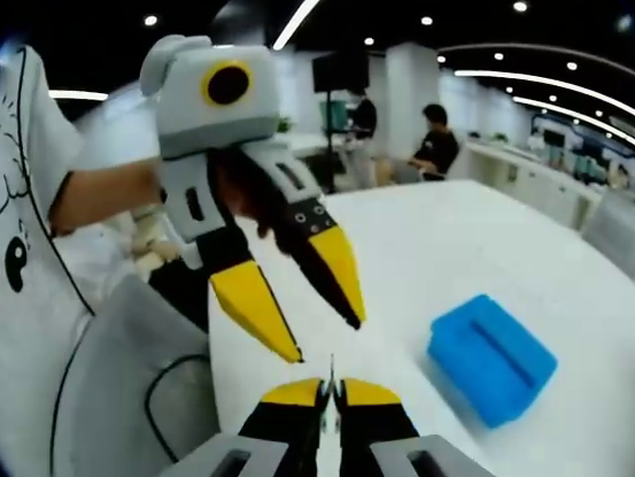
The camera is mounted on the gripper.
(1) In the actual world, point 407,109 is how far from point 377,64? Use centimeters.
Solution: 132.7 cm
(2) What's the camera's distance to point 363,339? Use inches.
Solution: 12.6 in
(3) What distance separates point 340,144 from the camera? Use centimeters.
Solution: 215.2 cm
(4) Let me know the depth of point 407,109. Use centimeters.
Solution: 315.4 cm
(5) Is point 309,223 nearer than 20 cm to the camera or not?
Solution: Yes
